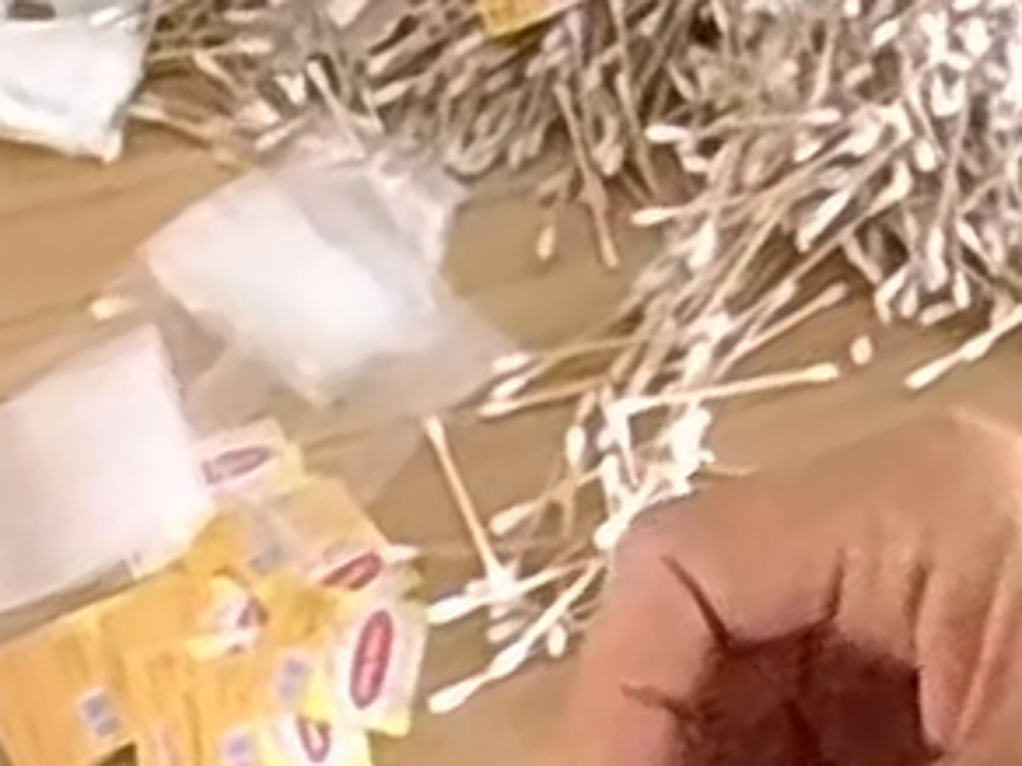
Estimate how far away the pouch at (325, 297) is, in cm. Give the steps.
Edges: (140, 252), (509, 349)
Actual span ≈ 12.5 cm
Span in the image = √((509 − 140)² + (349 − 252)²) = 382 px
Focal length ≈ 2090 px
Depth = focal length × actual span ÷ span in the image = 2090 × 12.5 ÷ 382 = 68.4 cm
